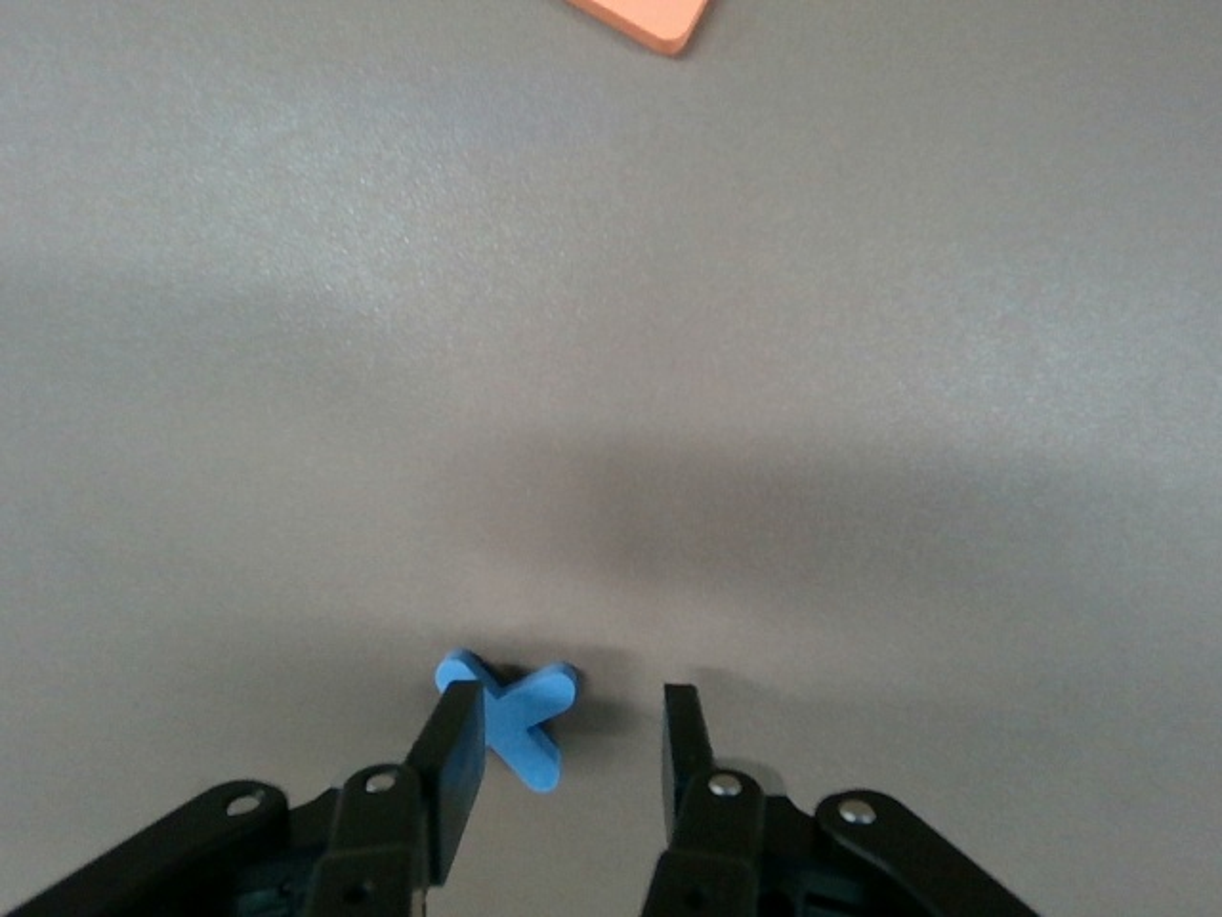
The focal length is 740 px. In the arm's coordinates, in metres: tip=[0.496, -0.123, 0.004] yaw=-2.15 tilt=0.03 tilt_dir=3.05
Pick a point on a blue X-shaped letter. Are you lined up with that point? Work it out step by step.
Blue X-shaped letter: pixel (514, 717)
Where the gripper would land: (572, 724)
Offset right in the picture ≈ -0.012 m
Offset up in the picture ≈ 0.005 m
Picture right, in the arm's axes = (cos(yaw), sin(yaw)) = (cos(-2.15), sin(-2.15)) = (-0.547, -0.837)
Picture up, in the arm's axes = (-sin(yaw), cos(yaw)) = (0.837, -0.547)
Move = offset right * picture right + offset up * picture up = -0.012 * (-0.547, -0.837) + 0.005 * (0.837, -0.547) = (0.011, 0.007) m
Goal = tip + move = (0.496, -0.123) + (0.011, 0.007) = (0.507, -0.116) m
Distance to move = sqrt(0.011^2 + 0.007^2) = 0.013 m
Lined up (within 0.02 m)? 0.013 < 0.02, so yes
